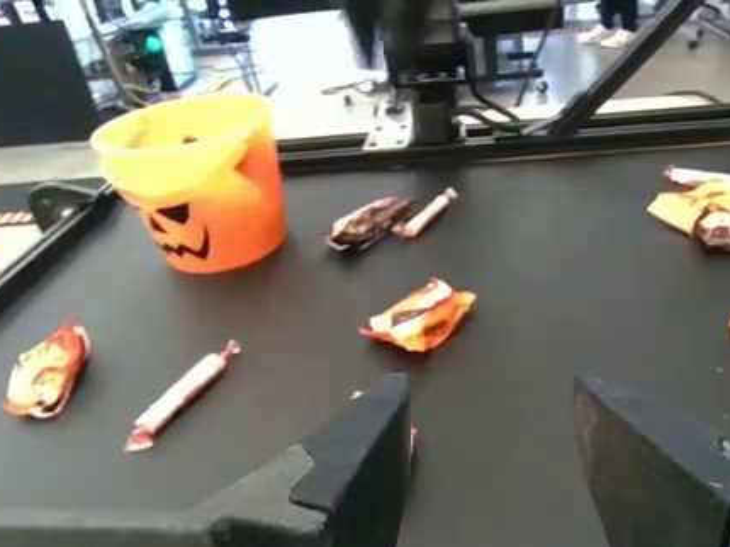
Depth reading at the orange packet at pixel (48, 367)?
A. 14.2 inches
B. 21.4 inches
A
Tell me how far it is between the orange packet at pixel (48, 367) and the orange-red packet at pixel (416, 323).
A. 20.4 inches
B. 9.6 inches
B
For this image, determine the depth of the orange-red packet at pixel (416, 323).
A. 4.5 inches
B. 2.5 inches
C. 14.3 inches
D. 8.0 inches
C
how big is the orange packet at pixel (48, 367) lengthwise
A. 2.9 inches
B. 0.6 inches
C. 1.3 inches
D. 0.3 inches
A
